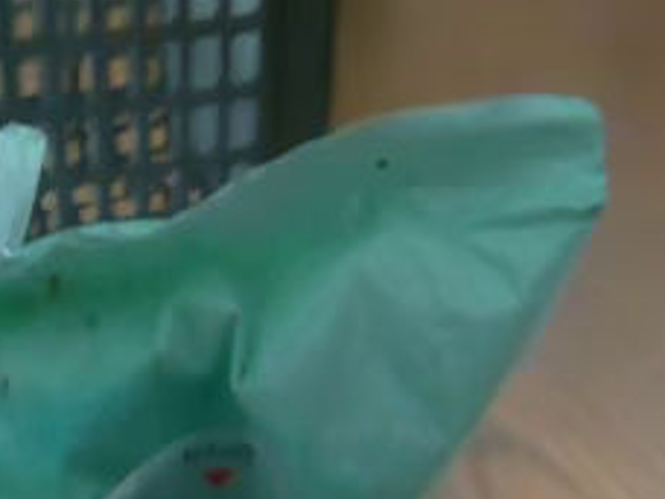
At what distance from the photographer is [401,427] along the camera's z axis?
8.6 centimetres

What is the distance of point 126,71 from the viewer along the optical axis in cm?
48.5

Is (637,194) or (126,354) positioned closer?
(126,354)

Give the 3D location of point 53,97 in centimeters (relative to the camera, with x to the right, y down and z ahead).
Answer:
(-14.1, -7.7, 47.1)

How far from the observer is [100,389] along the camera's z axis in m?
0.08

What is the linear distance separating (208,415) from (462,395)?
0.077 feet

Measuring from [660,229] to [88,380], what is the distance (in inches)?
10.46

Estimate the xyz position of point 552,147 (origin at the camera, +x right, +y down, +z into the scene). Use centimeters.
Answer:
(2.1, -1.0, 9.8)

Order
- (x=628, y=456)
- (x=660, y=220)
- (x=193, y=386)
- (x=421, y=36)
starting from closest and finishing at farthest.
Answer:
1. (x=193, y=386)
2. (x=660, y=220)
3. (x=628, y=456)
4. (x=421, y=36)

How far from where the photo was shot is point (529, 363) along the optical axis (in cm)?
39.1

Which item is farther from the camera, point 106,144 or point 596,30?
point 106,144

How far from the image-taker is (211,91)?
1.682 ft

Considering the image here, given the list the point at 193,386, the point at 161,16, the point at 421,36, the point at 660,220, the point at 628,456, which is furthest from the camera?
the point at 161,16

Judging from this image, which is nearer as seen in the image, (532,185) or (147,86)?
(532,185)

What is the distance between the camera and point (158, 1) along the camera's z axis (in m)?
0.48

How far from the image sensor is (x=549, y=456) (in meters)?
0.38

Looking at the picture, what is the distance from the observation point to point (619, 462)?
0.34 metres

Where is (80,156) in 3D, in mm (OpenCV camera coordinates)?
(-134, -50, 492)

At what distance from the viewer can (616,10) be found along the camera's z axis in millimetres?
327

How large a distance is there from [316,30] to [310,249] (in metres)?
0.45

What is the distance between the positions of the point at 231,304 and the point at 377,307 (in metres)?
0.01
